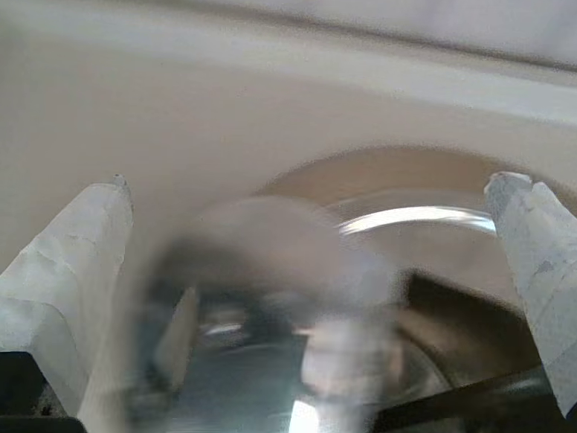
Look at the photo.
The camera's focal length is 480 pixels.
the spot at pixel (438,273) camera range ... 27 centimetres
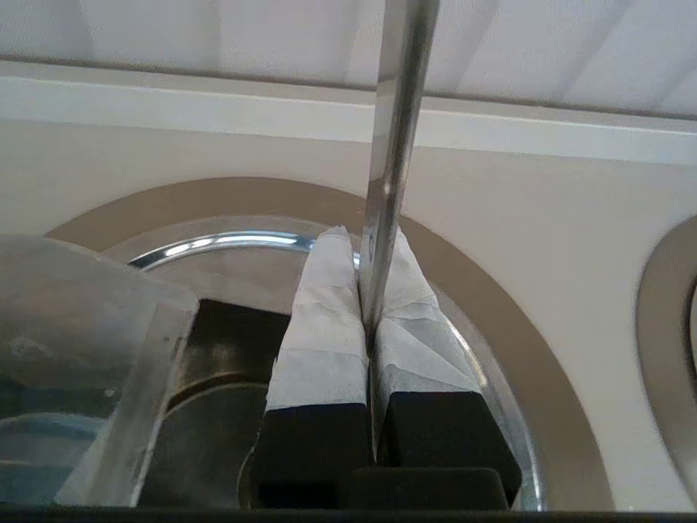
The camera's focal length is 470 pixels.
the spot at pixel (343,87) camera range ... 31 centimetres
